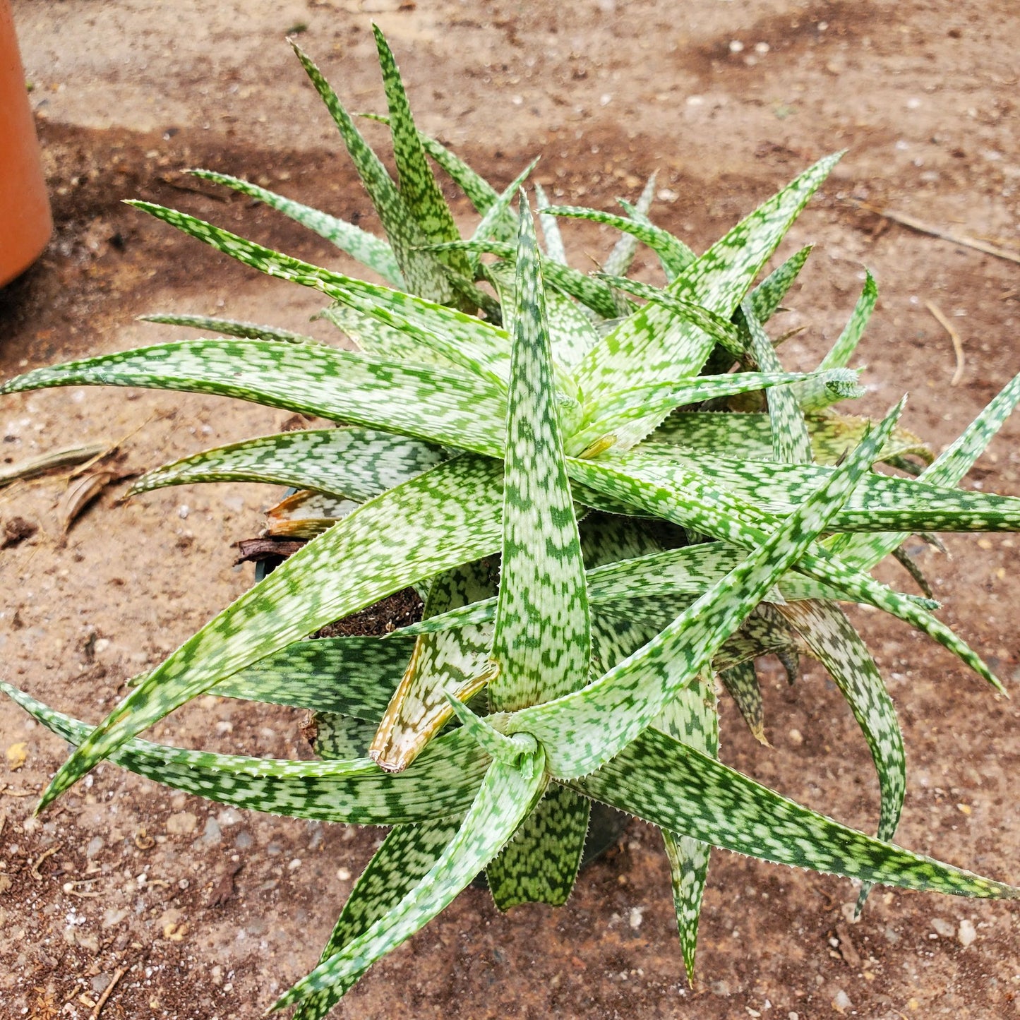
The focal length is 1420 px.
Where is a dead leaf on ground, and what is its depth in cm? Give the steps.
Position in the image: (84, 495)
Edge pixels: (60, 526), (108, 468)
Apparent span = √((108 − 60)² + (526 − 468)²) = 75 px
Physical span ≈ 3.6 cm
Depth = focal length × physical span ÷ apparent span = 1420 × 3.6 ÷ 75 = 68.2 cm
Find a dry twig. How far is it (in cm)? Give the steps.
Position in the image: (951, 337)
Edge pixels: (932, 301), (962, 378)
Apparent span = √((962 − 932)² + (378 − 301)²) = 83 px
Physical span ≈ 4.5 cm
Depth = focal length × physical span ÷ apparent span = 1420 × 4.5 ÷ 83 = 77.0 cm
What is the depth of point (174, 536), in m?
0.668
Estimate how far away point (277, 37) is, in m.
1.004
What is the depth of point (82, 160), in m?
0.872
